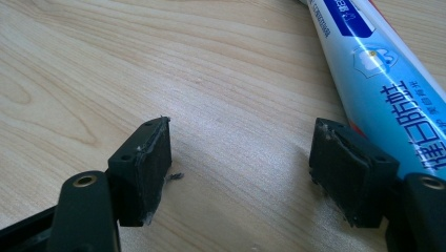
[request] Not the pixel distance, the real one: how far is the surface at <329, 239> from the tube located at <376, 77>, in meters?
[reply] 0.066 meters
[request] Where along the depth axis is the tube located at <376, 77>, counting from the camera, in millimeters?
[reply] 87 millimeters
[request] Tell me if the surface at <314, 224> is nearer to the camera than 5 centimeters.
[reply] no
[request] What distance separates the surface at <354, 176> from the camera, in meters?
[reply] 0.066 meters
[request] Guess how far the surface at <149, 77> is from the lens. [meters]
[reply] 0.132 meters
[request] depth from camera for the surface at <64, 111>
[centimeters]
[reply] 12.1 centimeters
